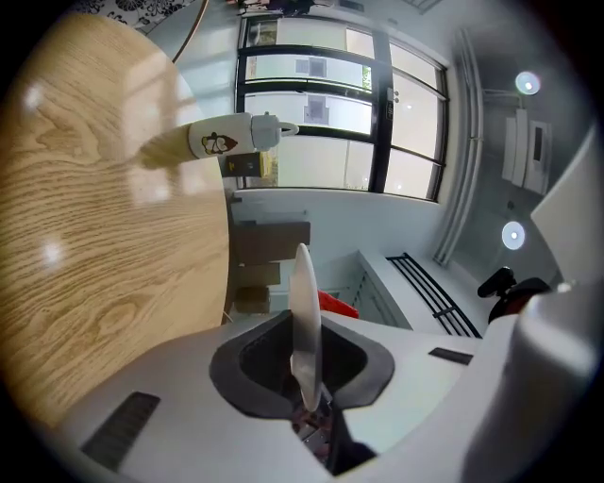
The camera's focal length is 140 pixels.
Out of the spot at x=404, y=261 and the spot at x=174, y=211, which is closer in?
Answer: spot at x=174, y=211
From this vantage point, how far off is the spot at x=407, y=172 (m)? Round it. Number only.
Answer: 2.3
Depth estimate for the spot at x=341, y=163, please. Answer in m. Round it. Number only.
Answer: 2.3
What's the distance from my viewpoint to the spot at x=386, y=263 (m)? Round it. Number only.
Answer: 2.4
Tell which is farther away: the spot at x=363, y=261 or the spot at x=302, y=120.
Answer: spot at x=363, y=261
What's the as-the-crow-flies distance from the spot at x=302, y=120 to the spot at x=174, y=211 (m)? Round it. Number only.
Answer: 2.5
